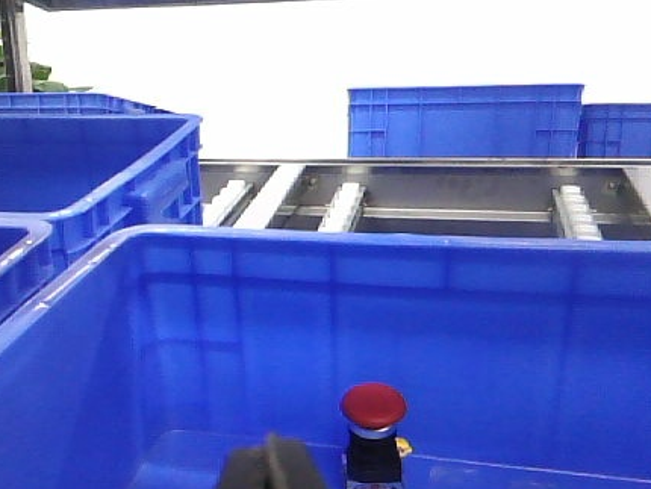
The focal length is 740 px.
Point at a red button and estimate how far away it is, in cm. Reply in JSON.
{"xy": [373, 404], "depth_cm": 42.3}
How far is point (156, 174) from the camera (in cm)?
63.4
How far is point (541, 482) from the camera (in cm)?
46.0
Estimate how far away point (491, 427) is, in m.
0.465
